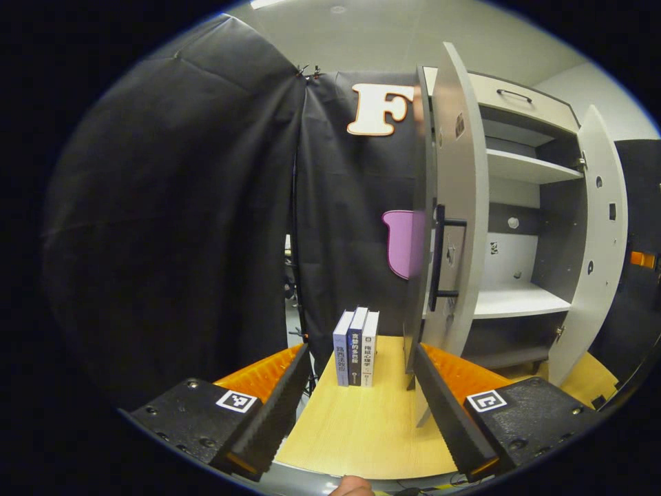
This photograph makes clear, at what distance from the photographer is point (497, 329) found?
1.942ft

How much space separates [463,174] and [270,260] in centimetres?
65.1

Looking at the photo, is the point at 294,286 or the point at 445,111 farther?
the point at 294,286

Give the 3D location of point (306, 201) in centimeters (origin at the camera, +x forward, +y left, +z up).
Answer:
(79.6, 9.3, 19.4)

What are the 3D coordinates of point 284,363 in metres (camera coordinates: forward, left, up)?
(0.117, 0.031, -0.080)

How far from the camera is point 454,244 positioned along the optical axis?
0.849 feet

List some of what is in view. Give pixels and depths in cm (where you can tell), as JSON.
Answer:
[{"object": "cabinet", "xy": [522, 207], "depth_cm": 56.4}, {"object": "desk", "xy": [363, 434]}]

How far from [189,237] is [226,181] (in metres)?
0.188

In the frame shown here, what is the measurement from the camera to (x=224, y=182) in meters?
0.511

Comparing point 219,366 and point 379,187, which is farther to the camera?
point 379,187

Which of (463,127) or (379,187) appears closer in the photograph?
(463,127)

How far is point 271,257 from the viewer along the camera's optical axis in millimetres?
740

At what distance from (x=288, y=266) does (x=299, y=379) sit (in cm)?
75.2

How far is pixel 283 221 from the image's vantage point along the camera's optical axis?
76.0 centimetres

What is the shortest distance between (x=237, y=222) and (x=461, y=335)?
0.606 meters

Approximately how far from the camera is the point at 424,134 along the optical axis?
391 mm

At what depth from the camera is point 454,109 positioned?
0.212 meters

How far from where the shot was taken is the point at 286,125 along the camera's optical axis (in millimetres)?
680
